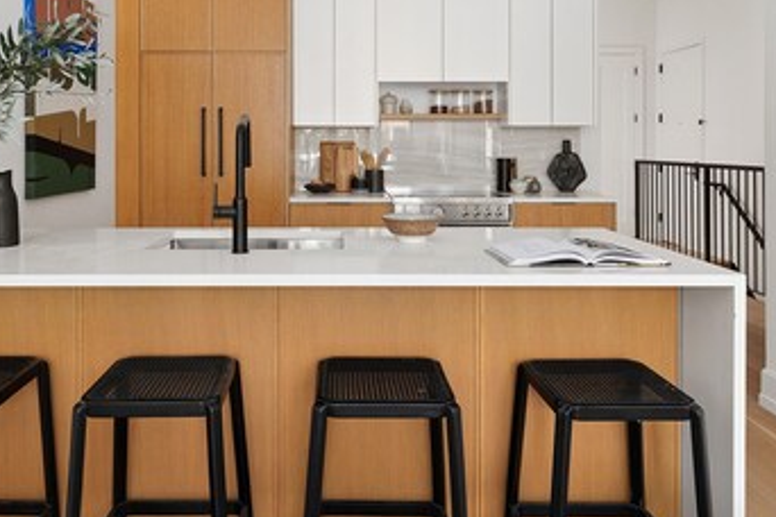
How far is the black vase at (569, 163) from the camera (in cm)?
506.2
